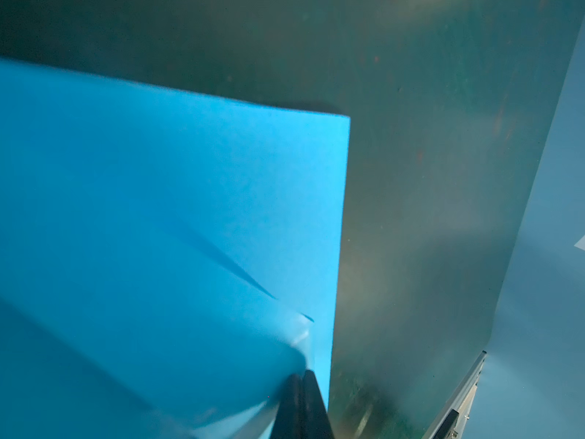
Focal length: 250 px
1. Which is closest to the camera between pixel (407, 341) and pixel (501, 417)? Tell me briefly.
Pixel (407, 341), it seems.
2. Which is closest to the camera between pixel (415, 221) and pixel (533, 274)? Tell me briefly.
Pixel (415, 221), it seems.
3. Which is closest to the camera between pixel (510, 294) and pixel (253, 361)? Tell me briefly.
Pixel (253, 361), it seems.
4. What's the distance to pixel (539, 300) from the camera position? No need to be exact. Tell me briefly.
Close to 43 cm.
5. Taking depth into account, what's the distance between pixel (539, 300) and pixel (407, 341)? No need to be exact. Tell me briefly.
~46 cm
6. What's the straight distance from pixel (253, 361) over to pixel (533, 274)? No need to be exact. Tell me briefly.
Estimated: 58 cm.
